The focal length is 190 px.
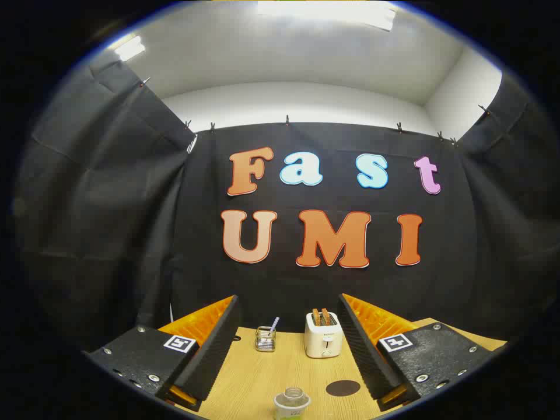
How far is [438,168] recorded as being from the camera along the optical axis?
0.922 metres

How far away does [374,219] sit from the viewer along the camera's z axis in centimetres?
84.7

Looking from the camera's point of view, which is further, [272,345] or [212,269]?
[212,269]

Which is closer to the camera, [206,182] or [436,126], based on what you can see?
[206,182]

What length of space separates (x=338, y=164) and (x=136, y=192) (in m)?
1.054

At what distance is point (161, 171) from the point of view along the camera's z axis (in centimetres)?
90.7

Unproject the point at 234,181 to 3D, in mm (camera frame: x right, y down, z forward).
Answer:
(-258, -187, 1046)

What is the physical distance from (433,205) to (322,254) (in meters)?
0.737

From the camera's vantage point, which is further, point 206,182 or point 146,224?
point 206,182

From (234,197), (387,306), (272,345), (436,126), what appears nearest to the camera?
(272,345)

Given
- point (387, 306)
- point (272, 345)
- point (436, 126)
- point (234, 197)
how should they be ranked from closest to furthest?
1. point (272, 345)
2. point (387, 306)
3. point (234, 197)
4. point (436, 126)

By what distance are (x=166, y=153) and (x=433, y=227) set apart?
161.8cm

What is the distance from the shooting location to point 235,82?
227.5 cm

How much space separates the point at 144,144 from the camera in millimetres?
772

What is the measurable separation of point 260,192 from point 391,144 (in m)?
0.903

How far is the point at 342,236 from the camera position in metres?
0.835

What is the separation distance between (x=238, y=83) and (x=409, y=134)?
102.03 inches

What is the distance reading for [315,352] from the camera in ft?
1.465

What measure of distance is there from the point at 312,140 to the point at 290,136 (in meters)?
0.147

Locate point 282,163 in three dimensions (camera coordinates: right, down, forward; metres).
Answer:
(0.013, -0.299, 1.046)

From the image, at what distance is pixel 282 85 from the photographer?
2236 millimetres

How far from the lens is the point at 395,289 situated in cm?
72.8

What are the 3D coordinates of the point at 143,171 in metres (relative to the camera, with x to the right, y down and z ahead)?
(-0.702, -0.232, 0.782)
